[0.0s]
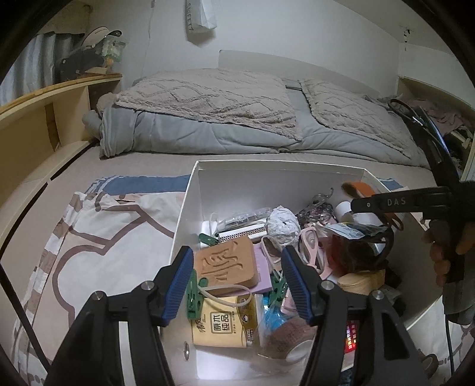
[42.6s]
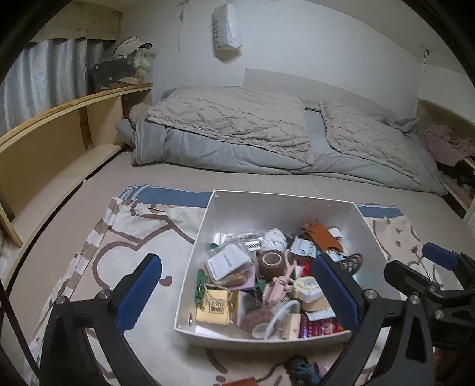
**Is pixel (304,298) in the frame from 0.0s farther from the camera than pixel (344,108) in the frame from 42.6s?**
Nope.

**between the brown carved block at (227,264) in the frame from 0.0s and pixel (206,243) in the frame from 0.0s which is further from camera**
pixel (206,243) in the frame from 0.0s

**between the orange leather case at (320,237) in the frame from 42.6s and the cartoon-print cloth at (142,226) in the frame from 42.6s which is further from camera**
cartoon-print cloth

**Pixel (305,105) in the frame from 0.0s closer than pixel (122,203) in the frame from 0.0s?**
Nope.

